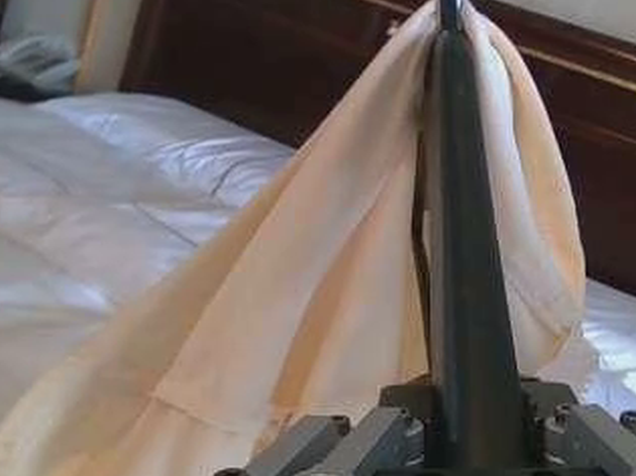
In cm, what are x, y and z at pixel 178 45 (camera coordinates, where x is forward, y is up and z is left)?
(229.7, 54.4, 38.5)

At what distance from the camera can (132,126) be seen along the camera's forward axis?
6.301 feet

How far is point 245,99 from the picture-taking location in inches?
86.92

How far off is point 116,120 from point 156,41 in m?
0.494

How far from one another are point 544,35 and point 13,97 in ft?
4.351

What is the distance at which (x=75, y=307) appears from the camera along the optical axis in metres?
1.022

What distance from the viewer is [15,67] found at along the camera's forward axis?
2294 millimetres

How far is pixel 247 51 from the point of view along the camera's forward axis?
2.188m

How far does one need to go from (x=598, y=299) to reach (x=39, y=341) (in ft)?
3.483

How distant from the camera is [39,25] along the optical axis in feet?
8.612

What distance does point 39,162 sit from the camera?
1.418 meters

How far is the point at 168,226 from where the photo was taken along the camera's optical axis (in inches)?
49.16

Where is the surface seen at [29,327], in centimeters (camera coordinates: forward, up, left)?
(94.2, -10.0, 31.9)

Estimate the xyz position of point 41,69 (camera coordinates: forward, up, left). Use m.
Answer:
(2.310, 0.469, 0.757)

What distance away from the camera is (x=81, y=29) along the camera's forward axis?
2533 mm
